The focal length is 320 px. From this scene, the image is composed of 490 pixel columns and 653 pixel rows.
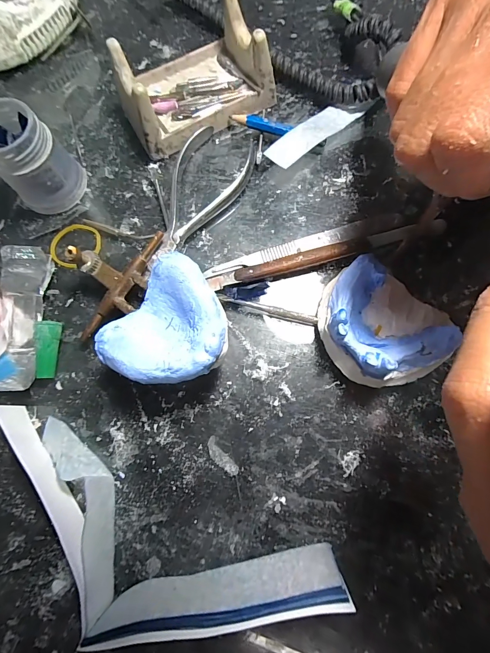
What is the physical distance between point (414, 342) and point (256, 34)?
0.202 meters

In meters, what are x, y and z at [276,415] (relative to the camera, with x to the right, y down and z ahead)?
(0.018, 0.050, 0.181)

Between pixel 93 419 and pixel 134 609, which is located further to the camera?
pixel 93 419

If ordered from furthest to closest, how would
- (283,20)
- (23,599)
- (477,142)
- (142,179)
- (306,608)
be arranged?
(283,20) → (142,179) → (23,599) → (306,608) → (477,142)

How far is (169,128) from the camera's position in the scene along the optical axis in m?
0.225

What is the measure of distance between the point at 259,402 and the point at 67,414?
110mm

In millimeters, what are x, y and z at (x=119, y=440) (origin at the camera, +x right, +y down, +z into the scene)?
(-70, 64, 180)

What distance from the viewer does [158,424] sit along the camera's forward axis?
7.15 inches

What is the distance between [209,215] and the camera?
0.683 ft

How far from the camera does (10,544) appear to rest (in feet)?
0.554

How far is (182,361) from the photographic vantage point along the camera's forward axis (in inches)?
5.75

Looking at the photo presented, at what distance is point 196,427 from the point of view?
0.597 ft

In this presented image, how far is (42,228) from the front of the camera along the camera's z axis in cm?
21.8

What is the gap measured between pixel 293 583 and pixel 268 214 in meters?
0.203

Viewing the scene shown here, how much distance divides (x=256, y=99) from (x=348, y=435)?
0.228 metres

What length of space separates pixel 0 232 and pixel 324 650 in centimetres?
30.3

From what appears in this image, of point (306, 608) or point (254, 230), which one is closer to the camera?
point (306, 608)

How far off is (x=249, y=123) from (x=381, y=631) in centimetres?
29.9

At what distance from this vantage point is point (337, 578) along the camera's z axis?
0.481 ft

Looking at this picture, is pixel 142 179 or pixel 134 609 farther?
pixel 142 179

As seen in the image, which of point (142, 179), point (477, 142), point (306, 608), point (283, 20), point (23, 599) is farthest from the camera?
point (283, 20)

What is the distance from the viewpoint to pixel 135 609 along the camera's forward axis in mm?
145

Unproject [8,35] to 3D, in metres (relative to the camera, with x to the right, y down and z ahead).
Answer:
(-0.167, -0.205, 0.227)
